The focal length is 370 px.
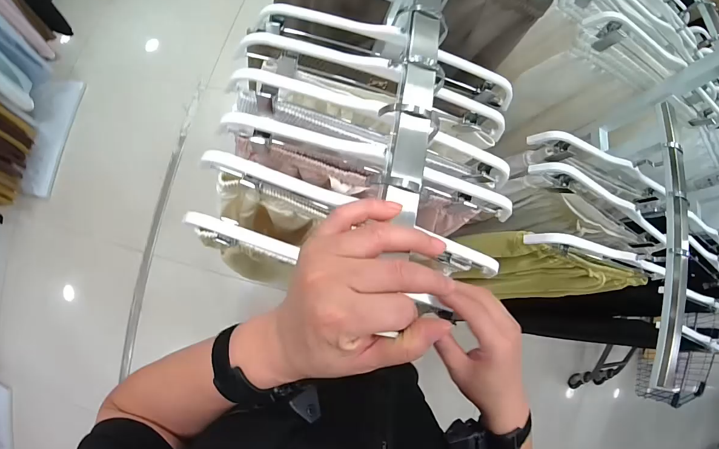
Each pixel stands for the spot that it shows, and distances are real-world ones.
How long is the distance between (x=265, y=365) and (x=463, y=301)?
193 millimetres

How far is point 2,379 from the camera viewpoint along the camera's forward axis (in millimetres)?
965

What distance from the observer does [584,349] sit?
1.737 meters

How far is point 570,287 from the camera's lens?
610 mm

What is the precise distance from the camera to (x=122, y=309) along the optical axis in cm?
128.1

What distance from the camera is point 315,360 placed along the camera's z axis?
223 millimetres

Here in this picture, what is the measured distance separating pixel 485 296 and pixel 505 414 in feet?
0.429

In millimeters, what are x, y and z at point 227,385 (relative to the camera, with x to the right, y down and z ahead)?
(-105, 131, 268)

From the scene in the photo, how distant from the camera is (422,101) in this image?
282 millimetres

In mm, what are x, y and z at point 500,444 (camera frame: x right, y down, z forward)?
(165, 239, 339)

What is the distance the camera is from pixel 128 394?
29.3 centimetres

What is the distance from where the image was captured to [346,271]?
0.222m

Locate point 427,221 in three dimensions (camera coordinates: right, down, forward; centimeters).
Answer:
(9.3, -0.4, 50.0)

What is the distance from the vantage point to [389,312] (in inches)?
8.53

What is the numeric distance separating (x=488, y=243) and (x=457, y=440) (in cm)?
30.3

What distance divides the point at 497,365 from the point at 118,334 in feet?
4.796
